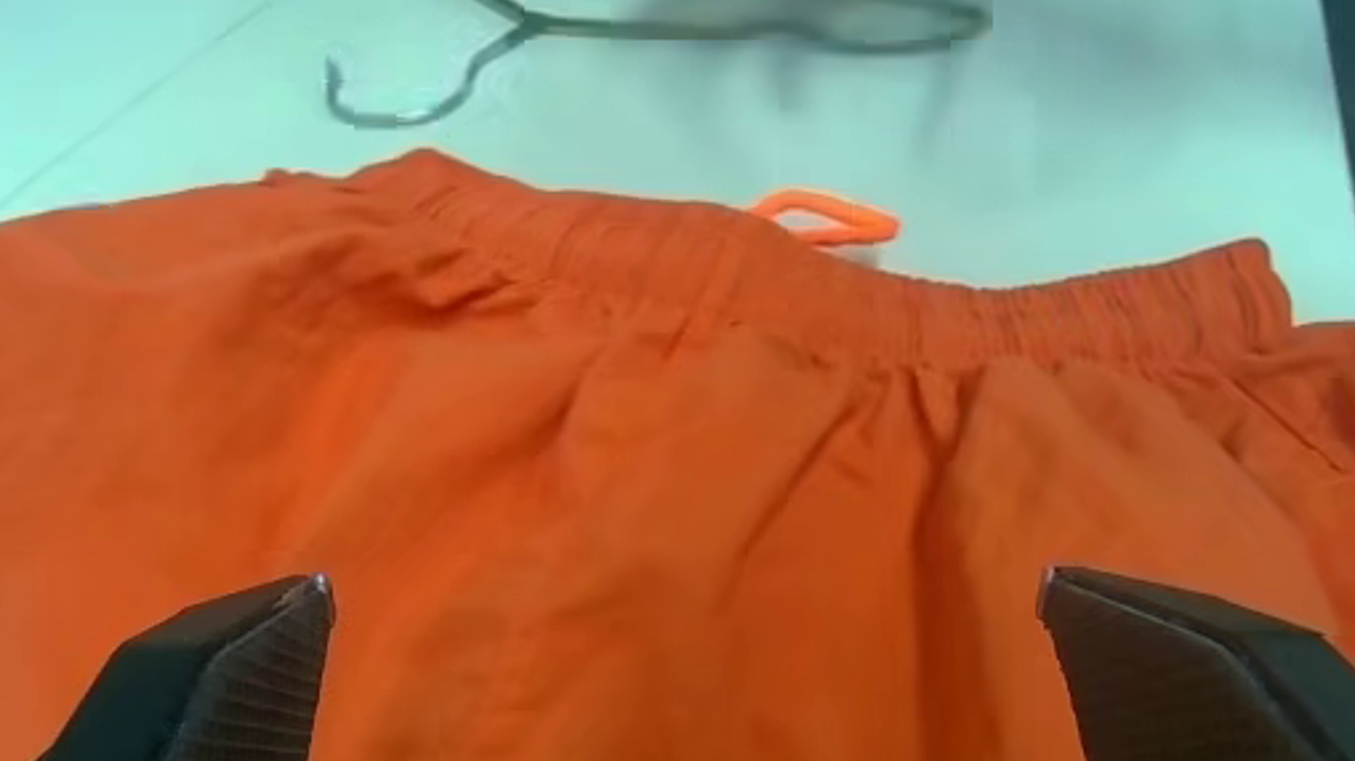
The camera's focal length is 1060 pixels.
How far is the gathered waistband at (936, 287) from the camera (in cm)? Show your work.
Real size ≈ 18.1 cm
Edges: (448, 234), (1290, 326)
Size in pixels = √((1290 − 448)² + (326 − 234)²) = 847 px
Distance from the camera = focal length × real size ÷ size in pixels = 1060 × 18.1 ÷ 847 = 22.7 cm
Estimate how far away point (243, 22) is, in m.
0.405
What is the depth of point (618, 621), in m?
0.182
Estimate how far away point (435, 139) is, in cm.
33.6
